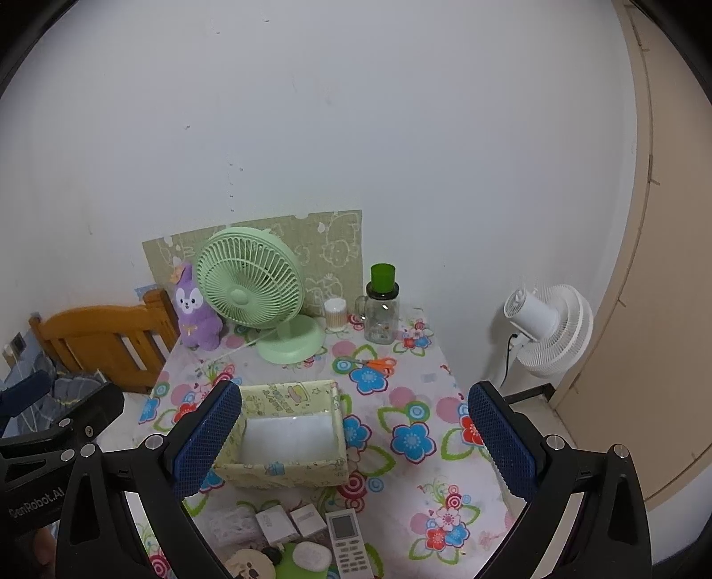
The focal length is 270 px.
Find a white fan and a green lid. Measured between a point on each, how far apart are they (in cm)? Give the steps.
White fan: pixel (555, 318), depth ≈ 61.9 cm
Green lid: pixel (382, 272), depth ≈ 55.8 cm
Gap across the image ≈ 51.9 cm
Depth gap = 61.9 − 55.8 = 6.1 cm
Distance = √(gap across the image² + depth gap²) = √(51.9² + 6.1²) = 52.3 cm
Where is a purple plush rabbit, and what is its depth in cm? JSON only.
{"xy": [201, 326], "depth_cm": 60.7}
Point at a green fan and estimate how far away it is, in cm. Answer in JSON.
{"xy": [250, 278], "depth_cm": 42.7}
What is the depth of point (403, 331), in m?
0.68
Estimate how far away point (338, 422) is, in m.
0.37
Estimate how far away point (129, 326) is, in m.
0.66
